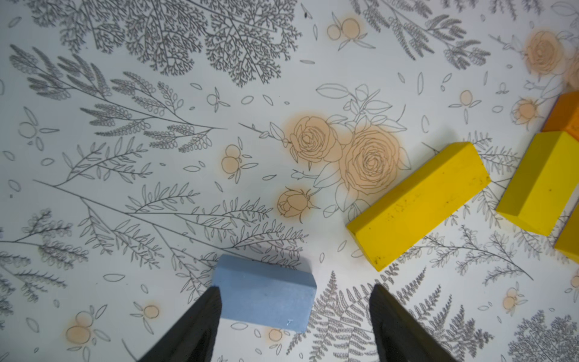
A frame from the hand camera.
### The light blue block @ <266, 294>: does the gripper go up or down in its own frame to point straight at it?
Down.

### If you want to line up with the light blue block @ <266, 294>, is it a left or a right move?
Left.

